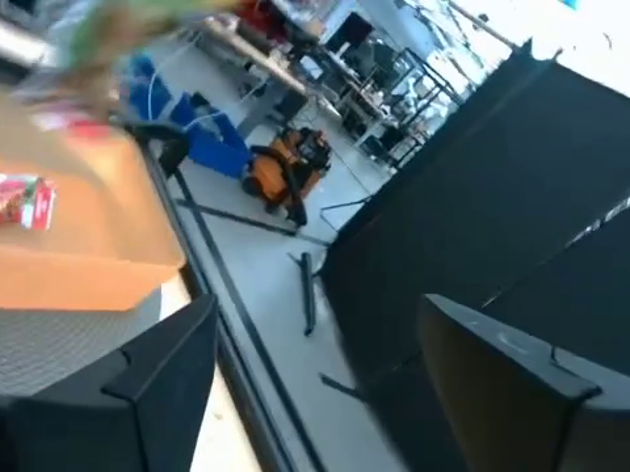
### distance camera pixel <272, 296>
About 220.9 centimeters.

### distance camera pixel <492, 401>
About 7.8 centimeters.

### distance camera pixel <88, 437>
About 4.3 centimeters.

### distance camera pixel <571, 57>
About 217.2 centimeters.

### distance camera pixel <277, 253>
About 257.6 centimeters.

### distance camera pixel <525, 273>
About 180.0 centimeters.

